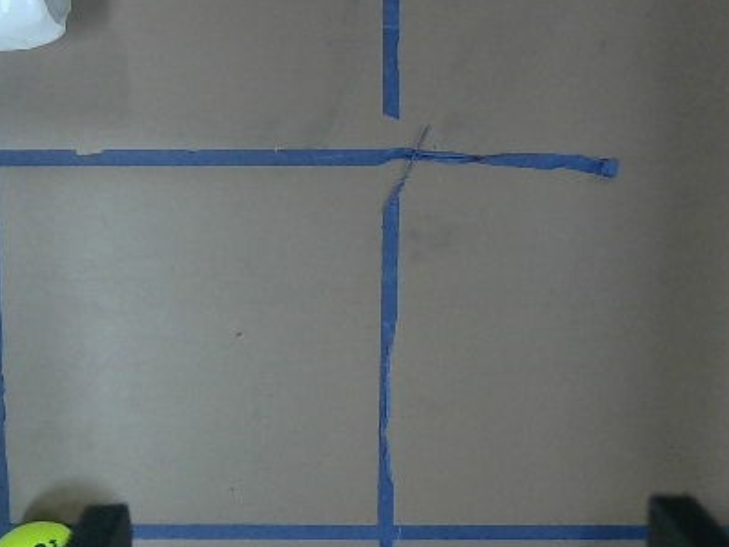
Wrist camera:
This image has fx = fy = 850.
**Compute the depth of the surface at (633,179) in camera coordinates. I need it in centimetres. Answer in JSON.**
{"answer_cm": 51.8}

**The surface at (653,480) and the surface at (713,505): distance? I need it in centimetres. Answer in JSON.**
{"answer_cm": 4.3}

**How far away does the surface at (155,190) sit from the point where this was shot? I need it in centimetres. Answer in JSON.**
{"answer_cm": 50.6}

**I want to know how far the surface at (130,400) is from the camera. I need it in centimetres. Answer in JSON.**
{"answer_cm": 53.1}

